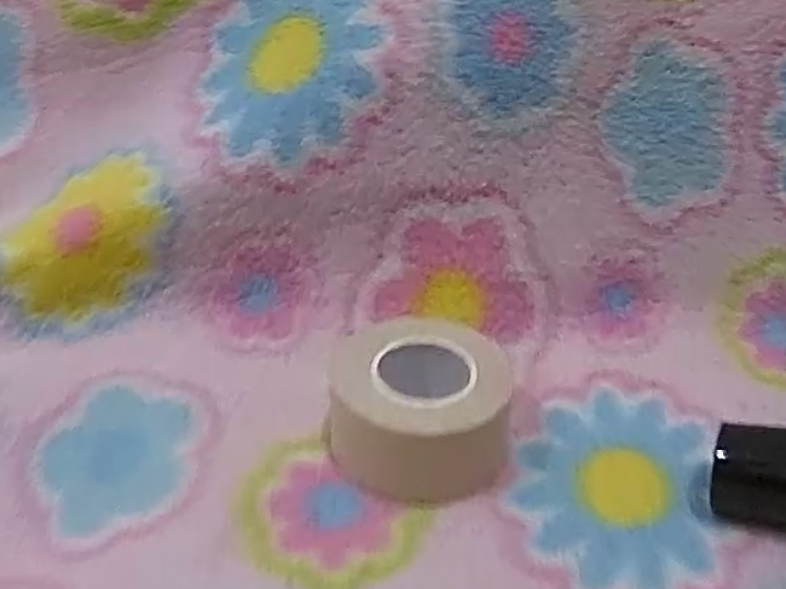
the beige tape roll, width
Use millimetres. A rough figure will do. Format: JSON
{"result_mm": 45}
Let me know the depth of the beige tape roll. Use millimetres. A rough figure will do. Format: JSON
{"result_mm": 216}
